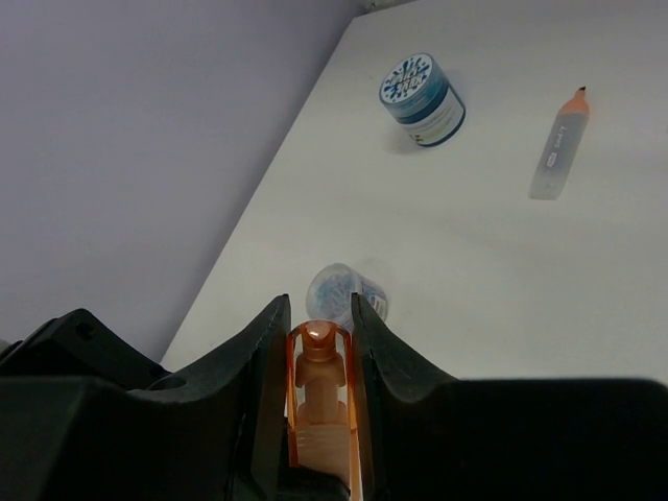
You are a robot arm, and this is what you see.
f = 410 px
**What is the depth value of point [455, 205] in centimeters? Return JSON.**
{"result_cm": 38.6}

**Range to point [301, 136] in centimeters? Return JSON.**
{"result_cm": 62.4}

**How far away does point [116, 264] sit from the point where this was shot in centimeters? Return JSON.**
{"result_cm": 57.2}

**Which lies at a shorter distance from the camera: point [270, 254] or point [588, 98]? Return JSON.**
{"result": "point [588, 98]"}

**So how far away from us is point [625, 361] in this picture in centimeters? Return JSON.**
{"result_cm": 25.2}

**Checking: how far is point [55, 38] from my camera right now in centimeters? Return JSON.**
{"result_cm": 47.4}

